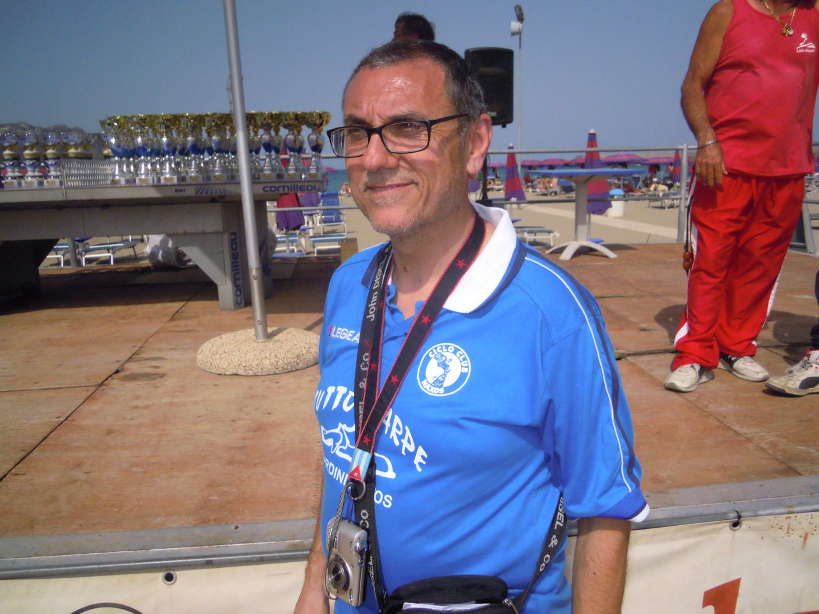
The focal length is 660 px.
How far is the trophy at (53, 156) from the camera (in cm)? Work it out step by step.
Endpoints: (52, 132), (54, 186)
Physical span ≈ 30.1 cm
Span in the image = sqrt((54 - 52)^2 + (186 - 132)^2) = 54 px
Distance from the camera = focal length * physical span / span in the image = 660 * 30.1 / 54 = 367.9 cm
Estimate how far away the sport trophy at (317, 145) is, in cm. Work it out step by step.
Endpoints: (321, 111), (310, 172)
Physical span ≈ 37.6 cm
Span in the image = sqrt((321 - 310)^2 + (172 - 111)^2) = 62 px
Distance from the camera = focal length * physical span / span in the image = 660 * 37.6 / 62 = 400.3 cm
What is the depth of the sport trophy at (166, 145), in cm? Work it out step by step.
Endpoints: (164, 114), (168, 184)
Physical span ≈ 39.4 cm
Span in the image = sqrt((168 - 164)^2 + (184 - 114)^2) = 70 px
Distance from the camera = focal length * physical span / span in the image = 660 * 39.4 / 70 = 371.5 cm
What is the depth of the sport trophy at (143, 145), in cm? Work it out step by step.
Endpoints: (141, 115), (146, 184)
Physical span ≈ 41.3 cm
Span in the image = sqrt((146 - 141)^2 + (184 - 115)^2) = 69 px
Distance from the camera = focal length * physical span / span in the image = 660 * 41.3 / 69 = 395.0 cm
